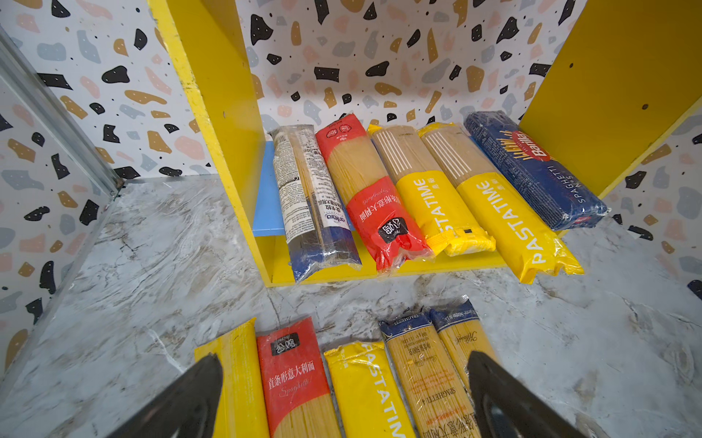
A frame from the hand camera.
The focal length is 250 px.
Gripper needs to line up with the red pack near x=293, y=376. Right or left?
left
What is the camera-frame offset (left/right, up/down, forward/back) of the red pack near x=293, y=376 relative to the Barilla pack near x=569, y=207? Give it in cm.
35.5 left, then 20.6 down, then 0.4 forward
